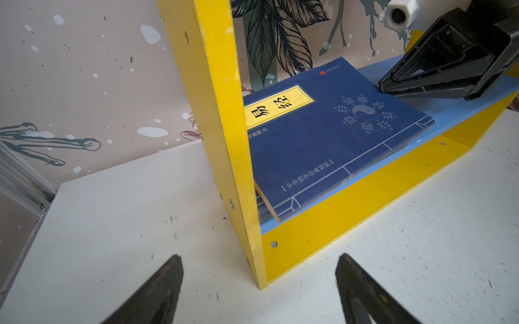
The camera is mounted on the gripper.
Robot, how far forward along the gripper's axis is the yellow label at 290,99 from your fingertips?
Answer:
Along the tool axis, the yellow label at 290,99 sits beyond the tool tip by 15.5cm.
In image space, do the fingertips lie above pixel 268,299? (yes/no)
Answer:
Yes.
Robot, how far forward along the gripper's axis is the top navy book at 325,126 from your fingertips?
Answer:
Along the tool axis, the top navy book at 325,126 sits beyond the tool tip by 11.4cm.
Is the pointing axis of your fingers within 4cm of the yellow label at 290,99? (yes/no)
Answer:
no
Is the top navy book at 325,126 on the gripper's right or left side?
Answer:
Relative to the end effector, the top navy book at 325,126 falls on the right.
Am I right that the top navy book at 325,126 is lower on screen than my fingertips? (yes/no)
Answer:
No.
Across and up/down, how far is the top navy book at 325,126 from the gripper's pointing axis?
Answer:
Aligning the claw with the top navy book at 325,126 in the tool frame takes 6.9cm right and 3.2cm up.
